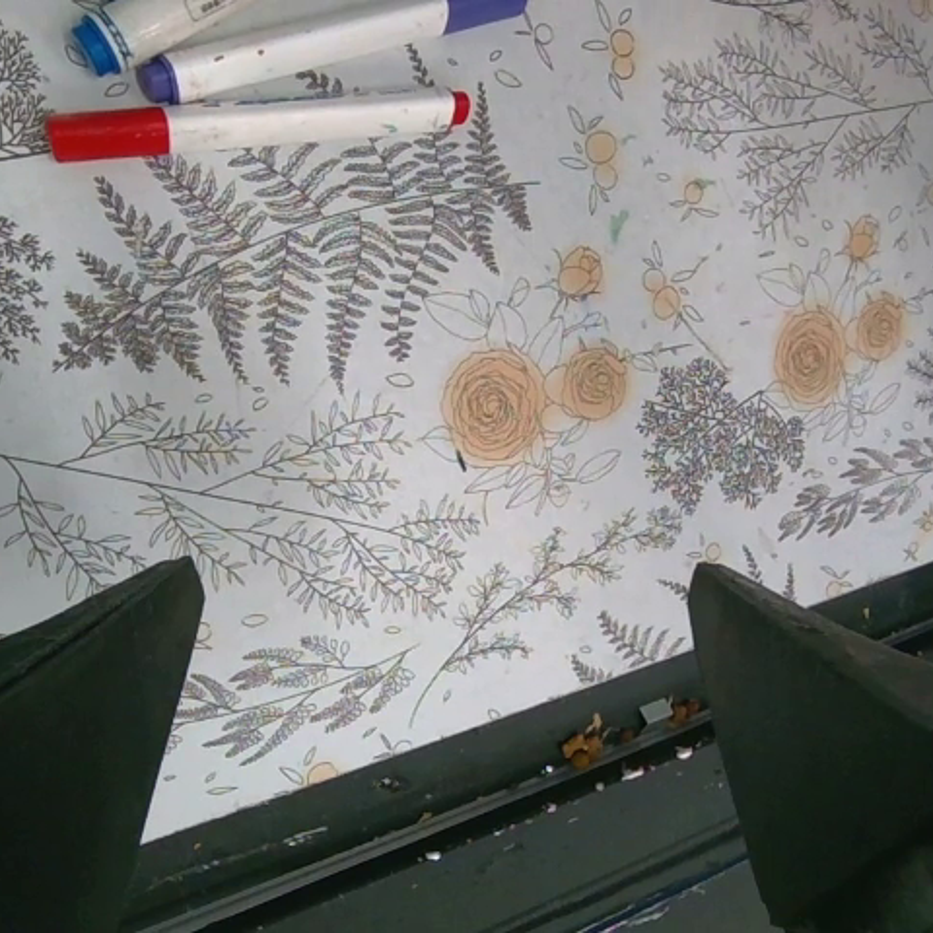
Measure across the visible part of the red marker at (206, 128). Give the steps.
True size ≈ 12.2 cm
Endpoints: (50, 139), (469, 110)
Size in the image = √((469 − 50)² + (139 − 110)²) = 420 px
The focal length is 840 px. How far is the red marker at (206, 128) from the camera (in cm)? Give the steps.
Distance from the camera = focal length × true size / size in the image = 840 × 12.2 / 420 = 24.4 cm
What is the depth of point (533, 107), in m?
0.280
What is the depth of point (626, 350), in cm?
30.8
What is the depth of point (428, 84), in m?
0.264
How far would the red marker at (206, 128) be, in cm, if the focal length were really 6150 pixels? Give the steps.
Distance from the camera = focal length × true size / size in the image = 6150 × 12.2 / 420 = 178.6 cm
